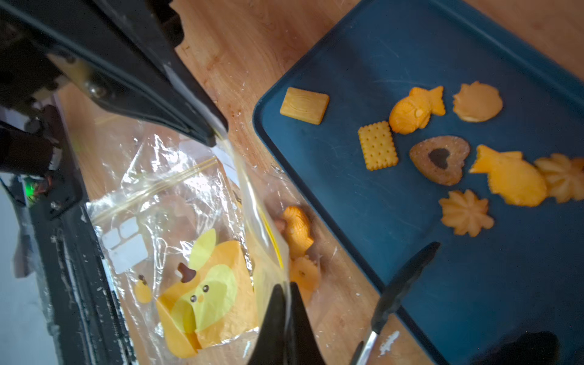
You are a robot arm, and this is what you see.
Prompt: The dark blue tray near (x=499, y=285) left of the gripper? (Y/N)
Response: N

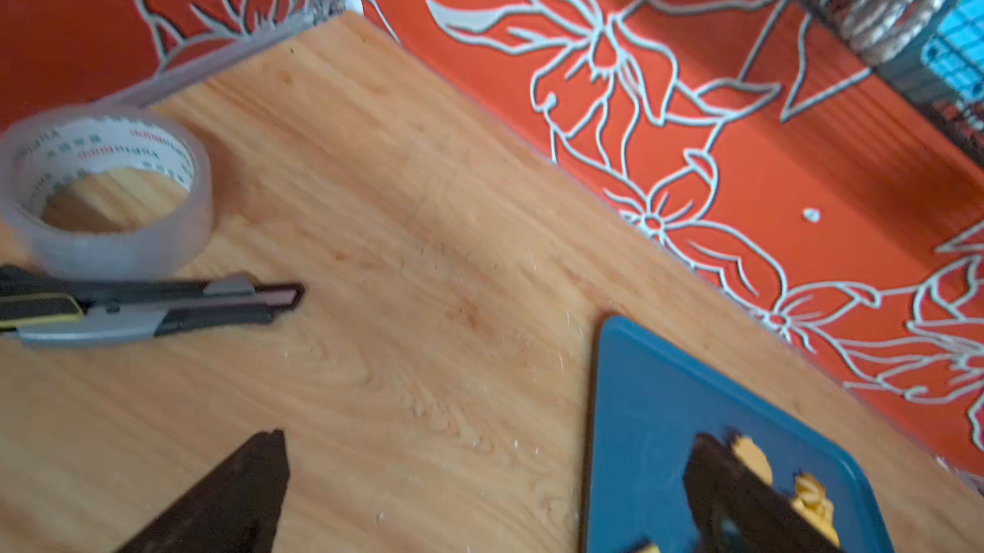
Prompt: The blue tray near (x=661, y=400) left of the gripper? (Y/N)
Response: N

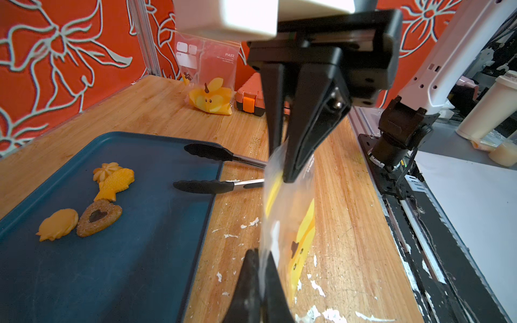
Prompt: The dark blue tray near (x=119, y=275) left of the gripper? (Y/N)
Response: Y

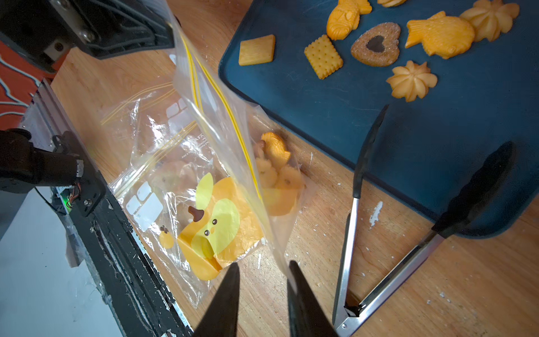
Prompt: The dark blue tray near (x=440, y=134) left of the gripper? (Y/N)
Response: N

